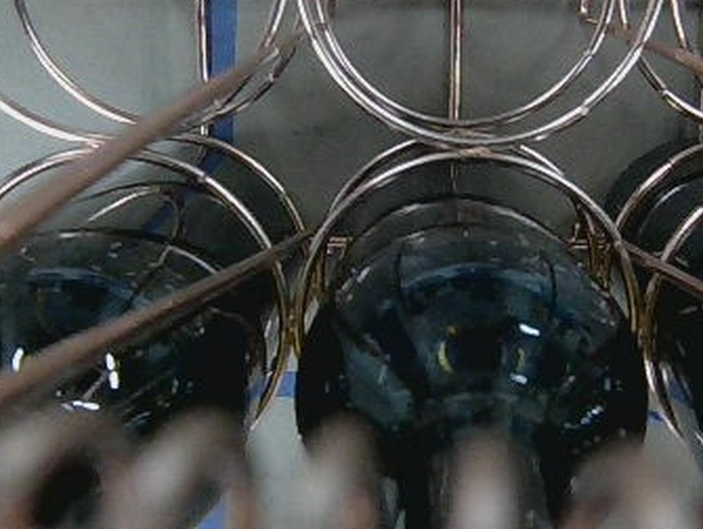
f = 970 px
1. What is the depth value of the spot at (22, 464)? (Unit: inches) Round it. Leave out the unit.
6
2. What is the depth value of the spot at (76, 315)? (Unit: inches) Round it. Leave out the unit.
8
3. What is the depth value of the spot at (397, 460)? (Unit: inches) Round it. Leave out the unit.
7
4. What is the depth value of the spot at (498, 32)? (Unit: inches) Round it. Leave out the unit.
13
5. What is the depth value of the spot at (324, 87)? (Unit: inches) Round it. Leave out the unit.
13
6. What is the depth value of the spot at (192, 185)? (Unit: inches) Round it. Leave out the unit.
10
